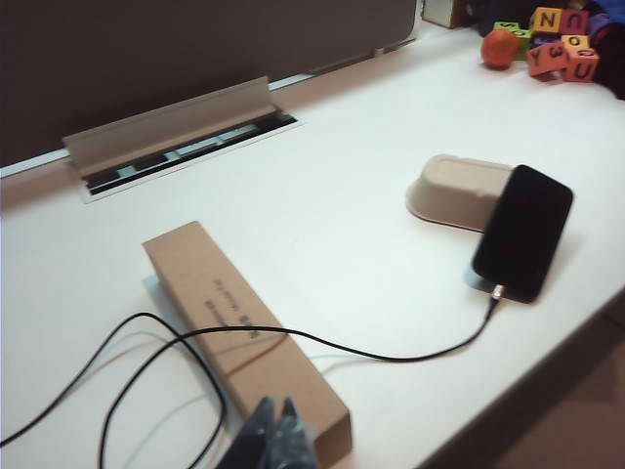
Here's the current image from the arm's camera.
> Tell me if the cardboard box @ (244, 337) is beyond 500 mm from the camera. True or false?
false
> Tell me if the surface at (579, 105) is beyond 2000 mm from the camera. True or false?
false
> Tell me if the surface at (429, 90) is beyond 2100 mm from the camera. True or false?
false
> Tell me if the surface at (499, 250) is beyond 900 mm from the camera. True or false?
false
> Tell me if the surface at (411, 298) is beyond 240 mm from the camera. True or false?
true
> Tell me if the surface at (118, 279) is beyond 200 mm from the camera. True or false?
true
